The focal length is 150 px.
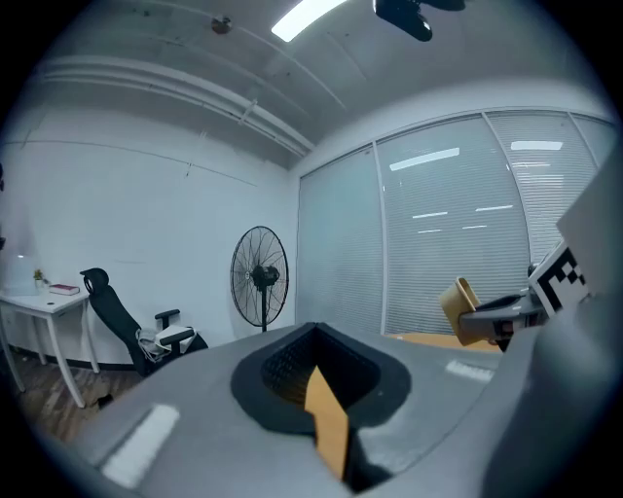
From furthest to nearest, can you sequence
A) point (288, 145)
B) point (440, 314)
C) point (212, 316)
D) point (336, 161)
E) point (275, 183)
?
point (275, 183) → point (288, 145) → point (336, 161) → point (212, 316) → point (440, 314)

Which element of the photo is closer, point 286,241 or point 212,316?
point 212,316

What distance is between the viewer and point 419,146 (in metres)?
0.899

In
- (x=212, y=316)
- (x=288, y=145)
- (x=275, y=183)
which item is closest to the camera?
(x=212, y=316)

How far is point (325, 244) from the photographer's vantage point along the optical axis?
1.487 m

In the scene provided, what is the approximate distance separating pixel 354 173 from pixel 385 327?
4.580 ft

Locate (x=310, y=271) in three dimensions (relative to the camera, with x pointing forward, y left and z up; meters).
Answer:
(1.599, 0.035, -0.235)

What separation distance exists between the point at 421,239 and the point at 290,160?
202.7 cm

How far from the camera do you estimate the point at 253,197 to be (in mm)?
1626

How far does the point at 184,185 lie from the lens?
109.1 centimetres

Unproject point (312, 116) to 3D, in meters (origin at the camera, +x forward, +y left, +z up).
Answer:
(1.638, 0.004, 1.888)

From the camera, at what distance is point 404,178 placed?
99.6 cm

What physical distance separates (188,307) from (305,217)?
5.113 ft

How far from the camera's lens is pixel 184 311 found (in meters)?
1.050

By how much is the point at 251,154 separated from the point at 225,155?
0.354 meters

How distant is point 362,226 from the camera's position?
123.0 cm

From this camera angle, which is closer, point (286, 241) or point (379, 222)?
point (379, 222)

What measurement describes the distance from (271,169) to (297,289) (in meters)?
1.613

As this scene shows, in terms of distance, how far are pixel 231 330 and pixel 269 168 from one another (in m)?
2.039

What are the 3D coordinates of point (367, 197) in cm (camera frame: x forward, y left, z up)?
(121.2, -47.7, 46.5)

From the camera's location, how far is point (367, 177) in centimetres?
121.8

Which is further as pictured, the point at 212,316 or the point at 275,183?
the point at 275,183

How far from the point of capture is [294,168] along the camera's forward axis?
1921mm
